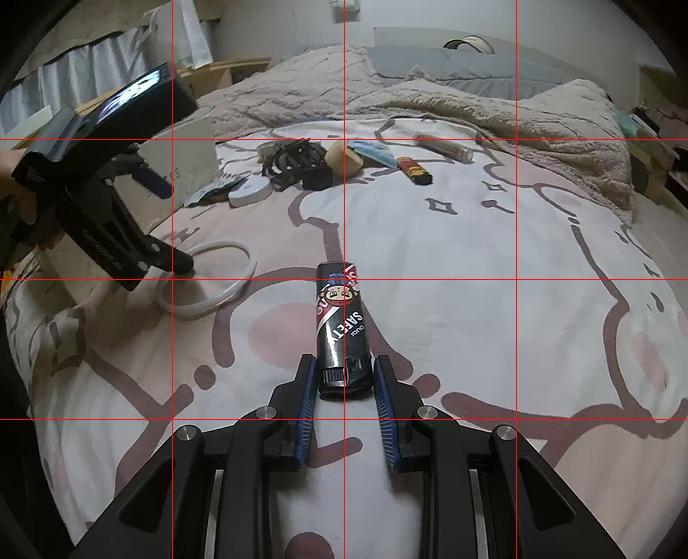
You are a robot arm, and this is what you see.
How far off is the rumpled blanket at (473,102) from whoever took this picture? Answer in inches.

14.6 inches.

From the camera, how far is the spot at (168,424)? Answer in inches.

3.6 inches.

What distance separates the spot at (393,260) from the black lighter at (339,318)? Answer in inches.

2.5 inches.

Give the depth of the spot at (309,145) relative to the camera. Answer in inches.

11.3 inches.

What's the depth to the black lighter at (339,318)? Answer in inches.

5.0 inches.

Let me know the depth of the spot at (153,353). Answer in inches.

4.9 inches.

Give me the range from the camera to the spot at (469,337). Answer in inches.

4.7 inches.

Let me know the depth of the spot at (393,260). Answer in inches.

6.7 inches.

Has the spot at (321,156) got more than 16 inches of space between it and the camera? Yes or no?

No.

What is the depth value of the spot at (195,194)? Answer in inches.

11.5 inches.

